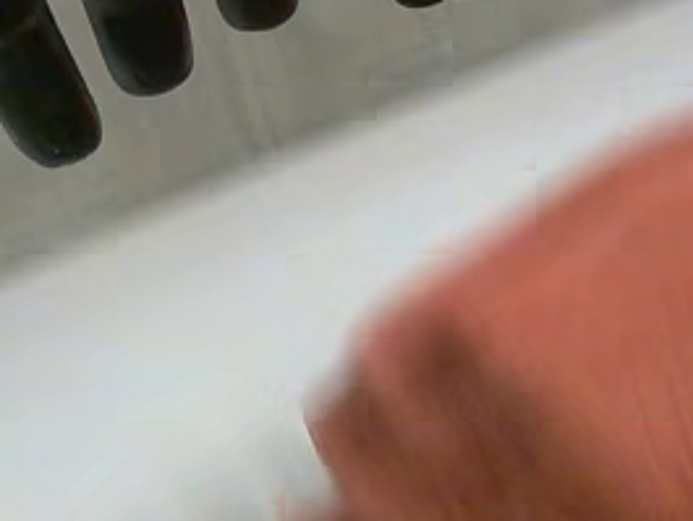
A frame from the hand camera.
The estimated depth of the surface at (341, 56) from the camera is 68.4 cm.
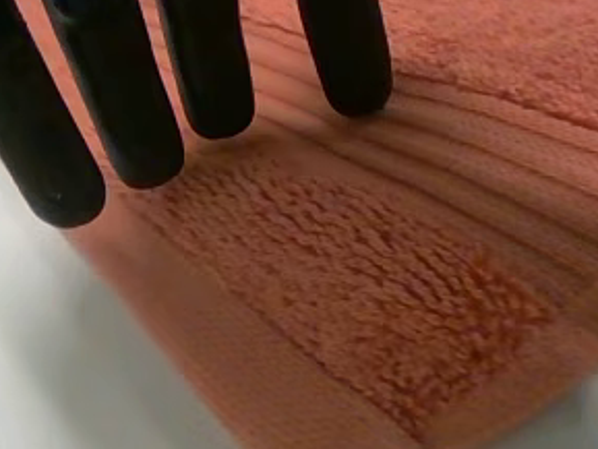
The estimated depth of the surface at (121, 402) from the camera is 14.1 cm.
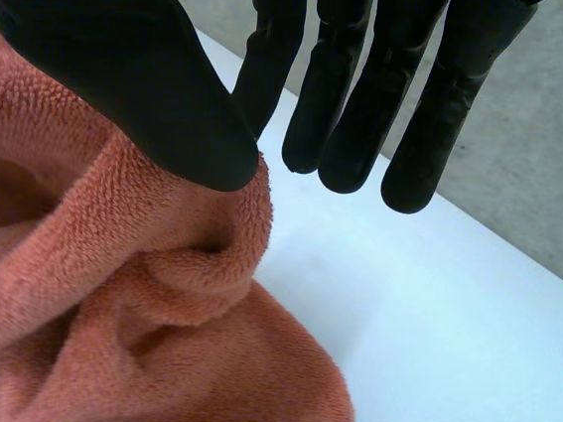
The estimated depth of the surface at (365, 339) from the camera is 33.1 cm.
